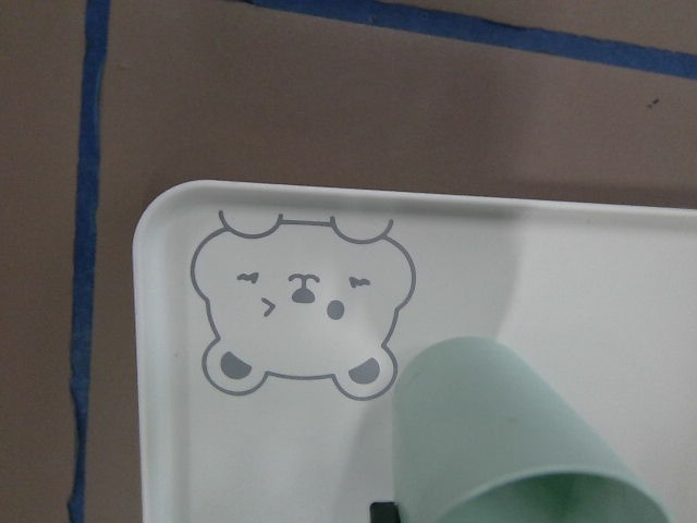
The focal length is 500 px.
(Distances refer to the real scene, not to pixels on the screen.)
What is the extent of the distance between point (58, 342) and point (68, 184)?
0.07 m

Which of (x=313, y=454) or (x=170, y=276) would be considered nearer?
(x=170, y=276)

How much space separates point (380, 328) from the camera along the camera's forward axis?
0.784ft

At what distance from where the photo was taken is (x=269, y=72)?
213mm

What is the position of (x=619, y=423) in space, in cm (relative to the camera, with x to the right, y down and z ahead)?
(13.6, 8.3, 25.4)

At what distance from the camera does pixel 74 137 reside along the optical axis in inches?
8.49

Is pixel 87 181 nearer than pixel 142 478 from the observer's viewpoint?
Yes

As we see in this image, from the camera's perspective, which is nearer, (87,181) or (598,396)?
(87,181)

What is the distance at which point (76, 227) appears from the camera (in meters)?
0.22

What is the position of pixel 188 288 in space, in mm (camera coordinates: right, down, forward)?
(-73, 13, 230)

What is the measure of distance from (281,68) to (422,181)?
0.254ft

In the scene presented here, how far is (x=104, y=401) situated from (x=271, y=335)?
0.290ft

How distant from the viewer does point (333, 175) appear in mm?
223

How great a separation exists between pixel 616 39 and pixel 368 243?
0.451ft

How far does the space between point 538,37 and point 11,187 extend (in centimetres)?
23.7

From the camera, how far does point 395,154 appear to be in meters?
0.22

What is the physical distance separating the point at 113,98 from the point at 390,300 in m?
0.15

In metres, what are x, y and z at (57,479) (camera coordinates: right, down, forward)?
(-0.147, 0.110, 0.252)

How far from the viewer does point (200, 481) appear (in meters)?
0.25

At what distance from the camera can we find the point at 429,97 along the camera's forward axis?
0.22 metres

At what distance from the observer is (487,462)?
15.1 centimetres
